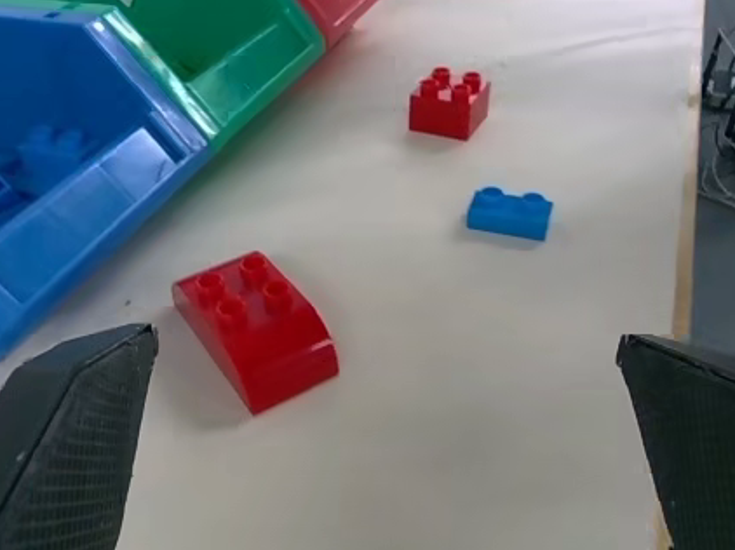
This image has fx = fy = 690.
> How far away does pixel column 201, row 79 sit from the point where this was shot (cm)? Answer in a sentence.
The estimated depth of pixel column 201, row 79 from the camera is 29.0 centimeters.
> How far is pixel column 14, row 516 to pixel column 215, row 199 (cm)? Answer in a sentence.
From pixel column 14, row 516 to pixel column 215, row 199 it is 24.8 centimeters.
> How far back from the lens is pixel column 458, row 402 (cm)? Answer in a sentence.
Along the camera's viewing axis, pixel column 458, row 402 is 20.0 centimeters out.
> For this image, is the camera closer to pixel column 296, row 86 or not, when compared with pixel column 229, row 291? Answer yes or no.
No.
> Looking at this photo, is pixel column 14, row 516 or pixel column 215, row 199 farther from where the picture was taken? Answer in a sentence.
Comparing pixel column 215, row 199 and pixel column 14, row 516, the more distant object is pixel column 215, row 199.
> Need depth of pixel column 108, row 185 from the camera. Report lengths in cm. Answer in a sentence.
Pixel column 108, row 185 lies at roughly 23.7 centimeters from the camera.
> distance from pixel column 229, row 291 to pixel column 108, row 185 (cm)? Answer in a sentence.
The segment joining pixel column 229, row 291 and pixel column 108, row 185 has a length of 6.0 centimeters.
